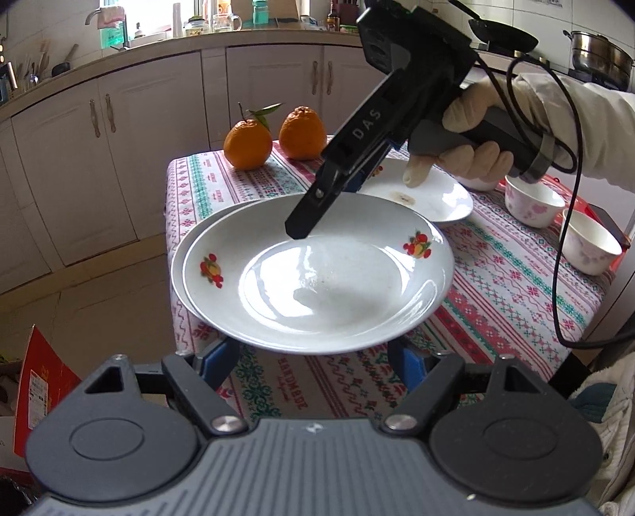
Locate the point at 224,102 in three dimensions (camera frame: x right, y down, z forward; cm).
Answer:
(-32.5, -59.0, 91.2)

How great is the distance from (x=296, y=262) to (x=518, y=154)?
0.612 feet

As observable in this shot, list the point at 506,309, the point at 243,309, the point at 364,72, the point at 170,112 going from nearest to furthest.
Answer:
the point at 243,309 → the point at 506,309 → the point at 170,112 → the point at 364,72

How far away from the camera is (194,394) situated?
0.071 meters

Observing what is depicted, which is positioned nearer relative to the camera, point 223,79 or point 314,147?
point 314,147

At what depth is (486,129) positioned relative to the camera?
173mm

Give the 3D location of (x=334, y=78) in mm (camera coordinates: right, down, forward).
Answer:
(79, -765, 1026)

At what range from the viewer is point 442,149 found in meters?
0.190

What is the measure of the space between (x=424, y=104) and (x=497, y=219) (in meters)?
0.275

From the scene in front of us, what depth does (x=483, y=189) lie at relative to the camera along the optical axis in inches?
16.64

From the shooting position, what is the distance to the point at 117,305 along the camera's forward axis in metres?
0.934

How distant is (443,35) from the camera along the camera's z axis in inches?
5.14

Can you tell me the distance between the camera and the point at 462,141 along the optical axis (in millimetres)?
183

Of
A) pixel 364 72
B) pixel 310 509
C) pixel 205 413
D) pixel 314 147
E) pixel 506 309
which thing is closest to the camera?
pixel 310 509

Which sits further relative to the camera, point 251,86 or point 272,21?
point 272,21

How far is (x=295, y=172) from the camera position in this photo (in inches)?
17.46

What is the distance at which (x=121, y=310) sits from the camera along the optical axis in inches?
36.24

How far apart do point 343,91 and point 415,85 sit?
1.128m

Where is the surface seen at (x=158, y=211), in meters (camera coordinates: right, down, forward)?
(-0.615, -0.217, 1.038)

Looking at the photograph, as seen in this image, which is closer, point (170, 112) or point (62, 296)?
point (170, 112)

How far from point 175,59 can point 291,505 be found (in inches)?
43.31

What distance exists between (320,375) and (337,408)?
0.087 ft

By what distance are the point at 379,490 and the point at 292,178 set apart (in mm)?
419
